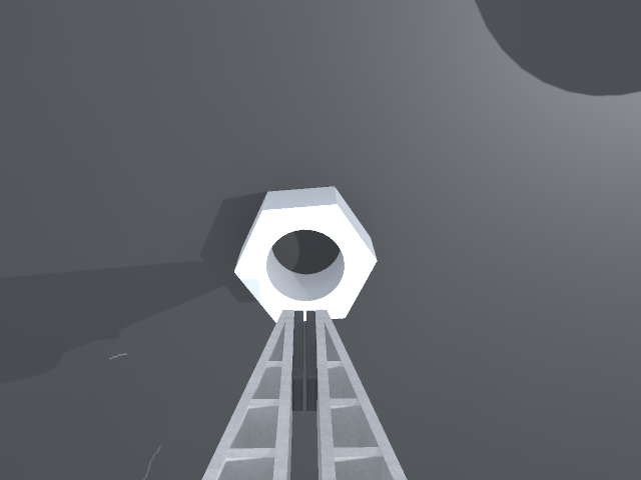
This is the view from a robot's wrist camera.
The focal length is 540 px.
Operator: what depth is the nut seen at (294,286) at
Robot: Roughly 17.9 centimetres from the viewpoint.
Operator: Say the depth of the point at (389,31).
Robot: 16.2 centimetres from the camera.
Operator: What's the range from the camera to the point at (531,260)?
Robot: Estimated at 18.9 centimetres.
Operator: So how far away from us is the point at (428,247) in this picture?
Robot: I'd say 18.7 centimetres.
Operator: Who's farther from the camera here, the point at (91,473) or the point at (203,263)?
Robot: The point at (91,473) sits farther back.
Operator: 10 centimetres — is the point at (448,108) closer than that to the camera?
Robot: No
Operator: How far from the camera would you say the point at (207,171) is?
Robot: About 17.6 centimetres.
